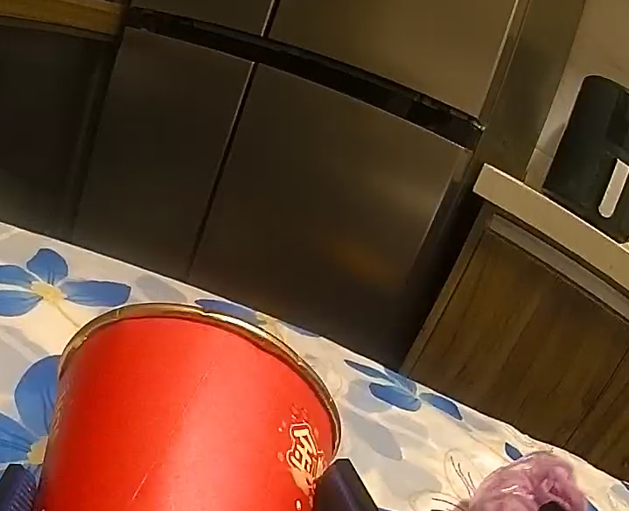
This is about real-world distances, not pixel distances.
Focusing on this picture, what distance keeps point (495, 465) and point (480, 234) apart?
571 mm

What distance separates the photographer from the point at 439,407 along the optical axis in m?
0.37

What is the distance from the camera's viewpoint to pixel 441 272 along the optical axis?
0.88 meters

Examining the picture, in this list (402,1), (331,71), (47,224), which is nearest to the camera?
(402,1)

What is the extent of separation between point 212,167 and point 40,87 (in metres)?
0.45

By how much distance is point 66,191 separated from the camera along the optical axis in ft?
3.64

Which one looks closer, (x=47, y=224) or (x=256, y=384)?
(x=256, y=384)

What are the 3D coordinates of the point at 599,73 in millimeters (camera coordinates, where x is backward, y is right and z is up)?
(-1175, 738, 472)

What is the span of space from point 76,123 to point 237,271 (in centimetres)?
54.6

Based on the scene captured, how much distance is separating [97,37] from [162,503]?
1124 mm

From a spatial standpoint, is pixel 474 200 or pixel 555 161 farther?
pixel 555 161

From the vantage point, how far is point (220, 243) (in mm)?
911

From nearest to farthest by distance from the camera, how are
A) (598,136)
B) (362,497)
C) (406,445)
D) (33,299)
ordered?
(362,497) < (33,299) < (406,445) < (598,136)

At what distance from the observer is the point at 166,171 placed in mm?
954

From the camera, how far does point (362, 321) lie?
807 millimetres

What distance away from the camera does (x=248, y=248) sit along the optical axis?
0.89 m

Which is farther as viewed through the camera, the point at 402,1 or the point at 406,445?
the point at 402,1

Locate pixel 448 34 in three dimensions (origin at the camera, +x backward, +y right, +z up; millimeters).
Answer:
(-694, 198, 306)

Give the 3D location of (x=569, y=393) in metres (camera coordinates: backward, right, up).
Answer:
(-0.782, 0.421, -0.196)

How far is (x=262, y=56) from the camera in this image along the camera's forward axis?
0.84 meters

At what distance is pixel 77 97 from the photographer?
1.08m

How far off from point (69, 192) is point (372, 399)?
1.00 meters

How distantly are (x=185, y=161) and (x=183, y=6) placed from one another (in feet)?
0.97
